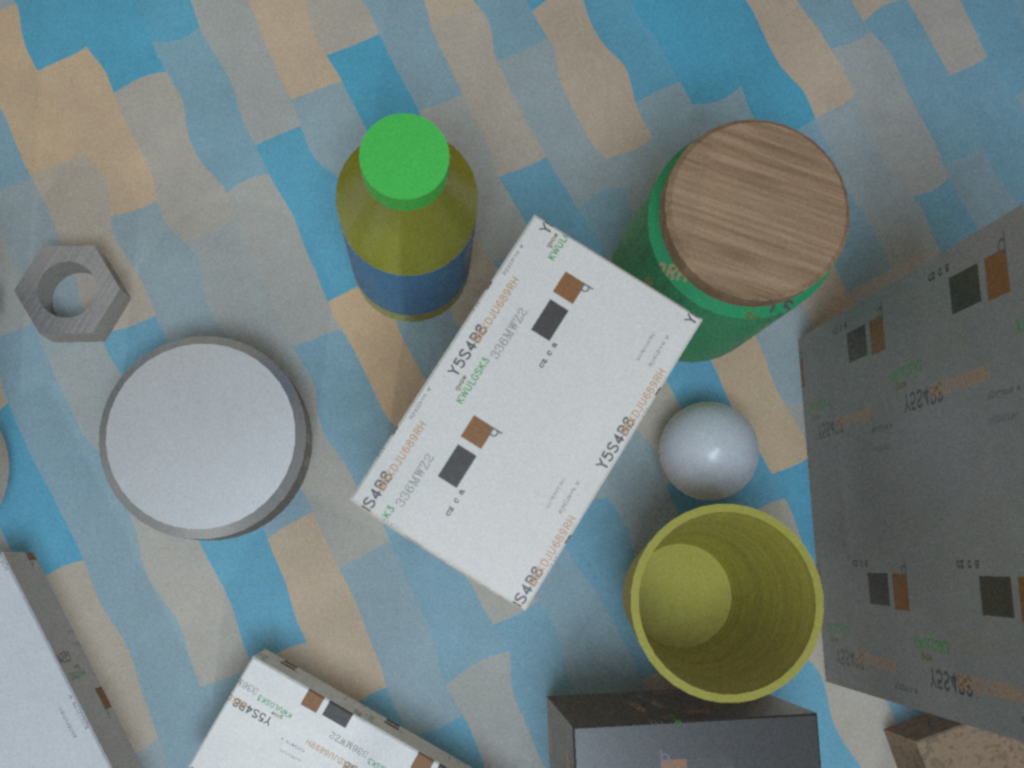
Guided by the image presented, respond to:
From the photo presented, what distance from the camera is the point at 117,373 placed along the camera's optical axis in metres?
0.523

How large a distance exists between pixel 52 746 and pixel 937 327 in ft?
1.202

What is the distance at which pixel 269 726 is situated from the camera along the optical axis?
1.537 ft

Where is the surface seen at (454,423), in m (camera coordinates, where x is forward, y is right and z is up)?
(0.358, -0.017, -0.012)

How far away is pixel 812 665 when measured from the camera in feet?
1.723

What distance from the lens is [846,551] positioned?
1.613 ft

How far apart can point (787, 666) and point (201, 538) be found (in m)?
0.238

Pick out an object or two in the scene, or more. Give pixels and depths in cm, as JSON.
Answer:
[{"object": "ball", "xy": [709, 451], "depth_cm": 49.3}, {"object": "cup", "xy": [725, 603], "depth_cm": 52.3}]

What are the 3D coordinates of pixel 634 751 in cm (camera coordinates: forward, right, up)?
(42.0, 4.4, -13.1)

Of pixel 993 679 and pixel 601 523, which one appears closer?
pixel 993 679

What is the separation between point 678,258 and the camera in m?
0.425

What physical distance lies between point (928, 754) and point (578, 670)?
0.486 feet

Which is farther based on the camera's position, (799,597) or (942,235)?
(942,235)

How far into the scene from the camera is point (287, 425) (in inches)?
19.30

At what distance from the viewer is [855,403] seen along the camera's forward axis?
47.6 centimetres

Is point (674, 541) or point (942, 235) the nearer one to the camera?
point (674, 541)

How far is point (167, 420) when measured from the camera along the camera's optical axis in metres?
0.487

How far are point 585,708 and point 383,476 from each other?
166 mm
